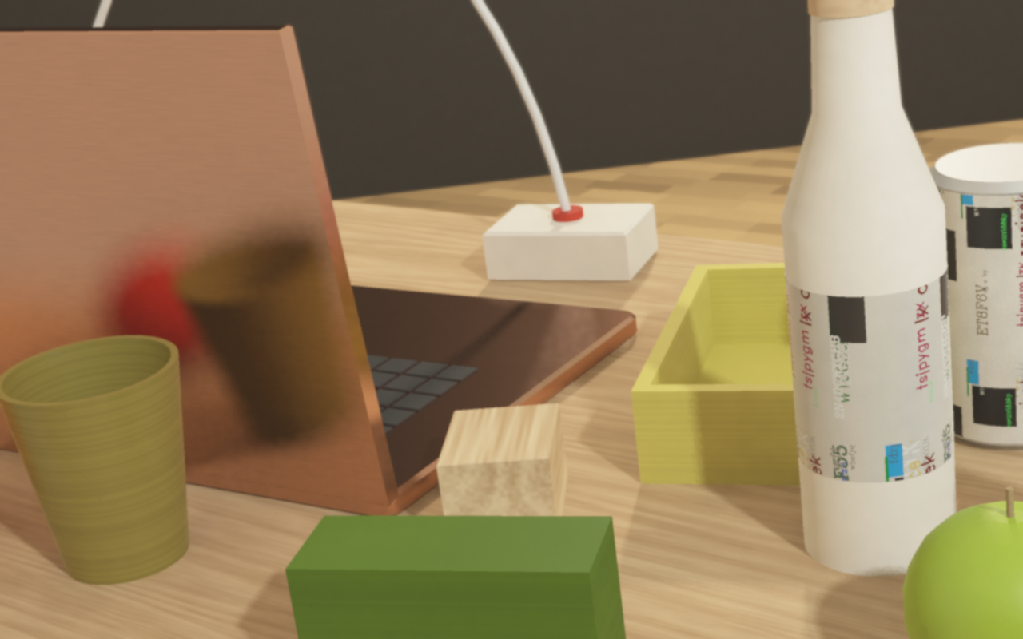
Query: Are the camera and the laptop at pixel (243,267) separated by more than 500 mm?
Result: yes
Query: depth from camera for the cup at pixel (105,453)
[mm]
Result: 713
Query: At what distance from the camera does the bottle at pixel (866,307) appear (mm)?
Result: 631
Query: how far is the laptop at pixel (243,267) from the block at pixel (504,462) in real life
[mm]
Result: 140
